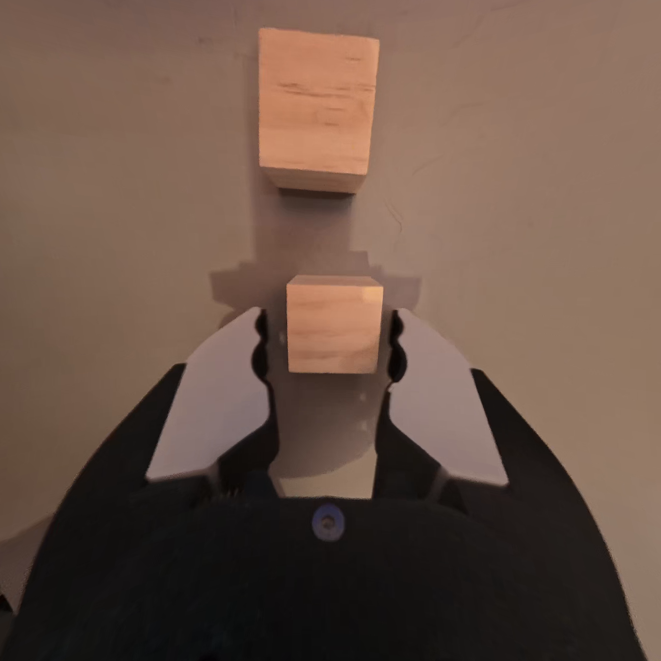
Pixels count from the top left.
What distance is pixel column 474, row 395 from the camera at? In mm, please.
80 mm

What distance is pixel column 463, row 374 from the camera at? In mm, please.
89 mm

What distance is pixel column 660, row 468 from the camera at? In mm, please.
184 mm

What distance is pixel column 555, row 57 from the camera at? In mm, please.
120 mm

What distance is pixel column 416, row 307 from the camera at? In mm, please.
152 mm

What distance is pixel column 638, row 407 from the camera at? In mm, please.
171 mm

